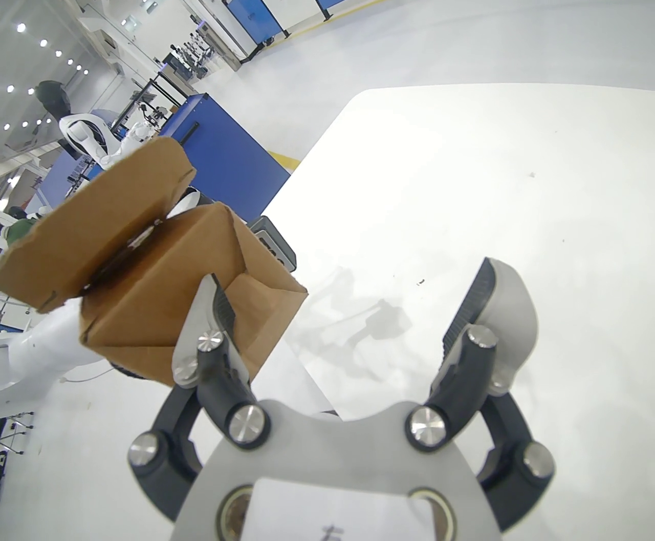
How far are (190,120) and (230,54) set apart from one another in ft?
16.586

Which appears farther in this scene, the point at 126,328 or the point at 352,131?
the point at 352,131

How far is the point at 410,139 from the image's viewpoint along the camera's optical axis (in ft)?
1.580

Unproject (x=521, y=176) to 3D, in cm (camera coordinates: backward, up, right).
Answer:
(-33.2, 10.9, 25.8)

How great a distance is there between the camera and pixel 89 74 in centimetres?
417.8

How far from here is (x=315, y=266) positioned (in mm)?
458

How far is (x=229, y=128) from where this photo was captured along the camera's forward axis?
3.951ft

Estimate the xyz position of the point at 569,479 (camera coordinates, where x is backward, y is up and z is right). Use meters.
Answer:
(-0.186, -0.193, 0.202)

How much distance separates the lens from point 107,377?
2002mm

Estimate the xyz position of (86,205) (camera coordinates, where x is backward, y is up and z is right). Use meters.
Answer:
(-0.091, 0.020, -0.099)

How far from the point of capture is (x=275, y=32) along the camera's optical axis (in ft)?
14.042

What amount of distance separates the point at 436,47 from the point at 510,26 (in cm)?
48.7

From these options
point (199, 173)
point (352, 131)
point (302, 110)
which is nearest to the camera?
point (352, 131)

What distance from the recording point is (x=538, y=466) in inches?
2.25

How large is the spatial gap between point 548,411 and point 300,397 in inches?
39.60

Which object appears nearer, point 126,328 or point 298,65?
point 126,328

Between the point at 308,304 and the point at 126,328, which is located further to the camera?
the point at 308,304

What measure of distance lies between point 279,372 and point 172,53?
626.6 centimetres

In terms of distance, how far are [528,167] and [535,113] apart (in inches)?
4.33

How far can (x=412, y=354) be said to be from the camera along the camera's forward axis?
0.303 metres

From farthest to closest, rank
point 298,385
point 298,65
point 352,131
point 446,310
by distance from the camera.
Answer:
point 298,65 > point 298,385 > point 352,131 > point 446,310

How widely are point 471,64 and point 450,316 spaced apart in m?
1.887

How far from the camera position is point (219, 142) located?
119.8 cm
